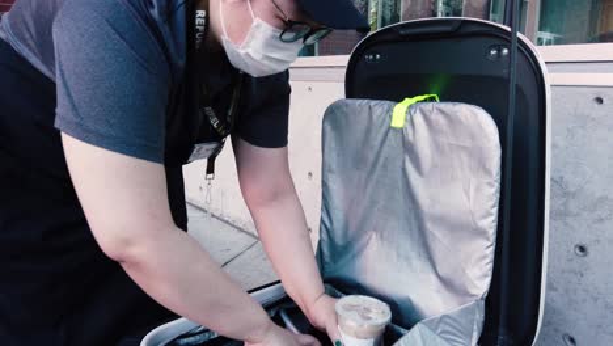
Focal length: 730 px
Depth reading at the white plastic cup lid @ (363, 312)? In metres, please. Reply in plain English.

Its depth is about 1.29 meters.

Depth ordering question: pixel (559, 296) in front of the black lanyard @ (203, 87) relative to the camera? Write 1 for yes and 0 for no.

0

what is distance of the yellow-green tag @ (405, 106) to the camera
In metres, please. Reply in plain English.

1.32 meters from the camera.

How far do you reckon the white plastic cup lid @ (363, 312) is from the yellow-green tag @ (405, 106)? In metres, please. Reply in plain English.

About 0.37 meters apart.

Give me the depth of pixel (373, 282). In metres, please. Reply in plain English.

About 1.42 meters from the camera.

Depth estimate for pixel (287, 236), please. In metres, please. Reply in plain English.

1.44 meters.

Given 0.8 meters, is pixel (575, 153) nearer the camera than that? Write 1 for yes and 0 for no.

0

